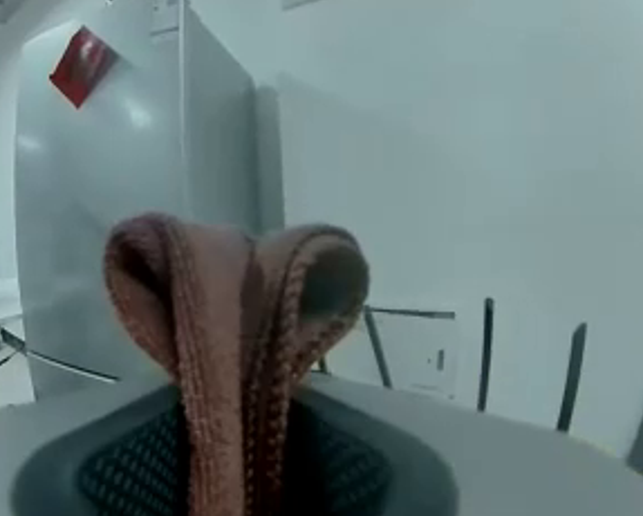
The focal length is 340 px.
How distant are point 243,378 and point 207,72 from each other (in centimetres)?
73.9

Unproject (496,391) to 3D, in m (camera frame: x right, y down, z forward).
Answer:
(0.405, 0.310, 0.760)

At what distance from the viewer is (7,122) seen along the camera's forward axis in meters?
1.614

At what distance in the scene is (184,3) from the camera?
1.651 feet

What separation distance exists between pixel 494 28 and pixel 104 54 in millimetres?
850

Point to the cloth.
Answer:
[227,295]

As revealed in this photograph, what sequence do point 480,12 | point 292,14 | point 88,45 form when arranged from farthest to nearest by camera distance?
point 292,14
point 480,12
point 88,45

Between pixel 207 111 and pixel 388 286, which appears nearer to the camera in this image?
pixel 207 111

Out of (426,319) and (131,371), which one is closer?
(131,371)

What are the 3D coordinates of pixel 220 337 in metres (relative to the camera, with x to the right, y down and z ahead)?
(-0.024, 0.020, 0.080)

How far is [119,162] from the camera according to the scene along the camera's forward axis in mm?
559

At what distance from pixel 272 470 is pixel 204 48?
0.780 m

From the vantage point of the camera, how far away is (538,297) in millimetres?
703

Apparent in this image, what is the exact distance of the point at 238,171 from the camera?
870 millimetres

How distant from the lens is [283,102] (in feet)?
2.603

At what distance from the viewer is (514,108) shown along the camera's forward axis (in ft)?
2.128

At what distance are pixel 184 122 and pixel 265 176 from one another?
51.1 centimetres

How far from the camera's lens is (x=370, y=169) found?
763 millimetres
